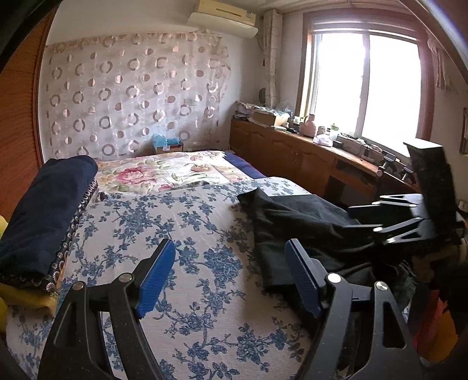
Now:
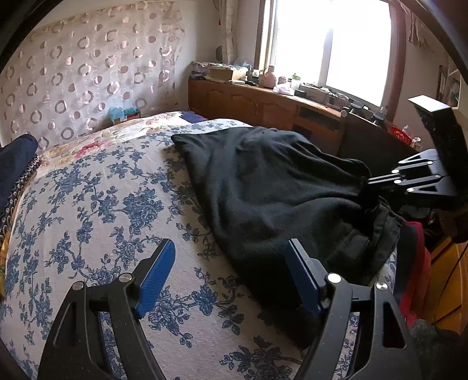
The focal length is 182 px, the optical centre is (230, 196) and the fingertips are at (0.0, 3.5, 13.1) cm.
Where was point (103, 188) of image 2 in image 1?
[179, 237]
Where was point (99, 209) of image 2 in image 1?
[179, 258]
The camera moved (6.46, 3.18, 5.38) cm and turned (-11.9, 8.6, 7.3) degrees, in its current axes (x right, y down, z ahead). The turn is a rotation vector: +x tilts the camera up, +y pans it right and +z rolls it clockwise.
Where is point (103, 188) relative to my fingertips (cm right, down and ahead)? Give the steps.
In image 1: (179, 237)
Lens distortion: too large to triangulate
Depth ≈ 20.9 cm
Right of the camera ≈ -17.7 cm
Down from the camera ≈ -1.1 cm
Offset = (right, down, depth) - fingertips = (-17.7, -1.1, 20.9) - (0.0, 3.5, 13.1) = (-17.7, -4.6, 7.8) cm
Would closing now pinch that exact spot? no
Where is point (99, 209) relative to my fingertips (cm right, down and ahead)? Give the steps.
In image 1: (179, 258)
Lens distortion: too large to triangulate
Depth ≈ 18.1 cm
Right of the camera ≈ -16.1 cm
Down from the camera ≈ 1.5 cm
Offset = (right, down, depth) - fingertips = (-16.1, 1.5, 18.1) - (0.0, 3.5, 13.1) = (-16.1, -2.0, 5.0) cm
Would closing now pinch that exact spot? no
